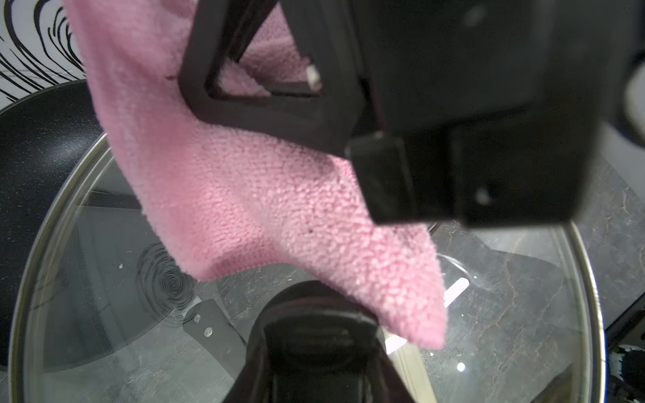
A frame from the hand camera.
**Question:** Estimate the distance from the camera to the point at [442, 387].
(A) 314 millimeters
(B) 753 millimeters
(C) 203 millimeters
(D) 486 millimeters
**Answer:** A

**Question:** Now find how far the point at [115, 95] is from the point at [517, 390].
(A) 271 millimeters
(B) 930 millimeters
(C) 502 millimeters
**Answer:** C

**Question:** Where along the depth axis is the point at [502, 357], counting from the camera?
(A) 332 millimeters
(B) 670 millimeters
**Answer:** A

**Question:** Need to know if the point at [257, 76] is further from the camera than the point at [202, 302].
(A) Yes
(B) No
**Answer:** B

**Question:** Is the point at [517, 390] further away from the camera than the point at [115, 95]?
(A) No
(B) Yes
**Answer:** B

